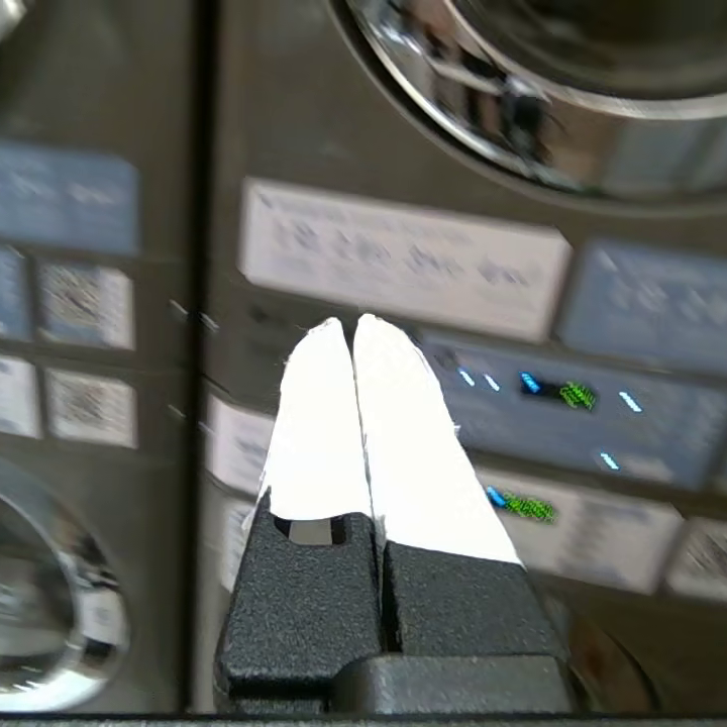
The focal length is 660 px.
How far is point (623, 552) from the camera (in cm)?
65.8
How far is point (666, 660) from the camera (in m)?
0.721
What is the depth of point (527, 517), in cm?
66.1
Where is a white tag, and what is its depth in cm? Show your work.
Pixel: (448, 269)
Opposite edges: (242, 234), (560, 288)
Size in pixels = √((560 - 242)² + (288 - 234)²) = 323 px
Actual size ≈ 28.5 cm
Distance from the camera = focal length · actual size / size in pixels = 660 · 28.5 / 323 = 58.2 cm
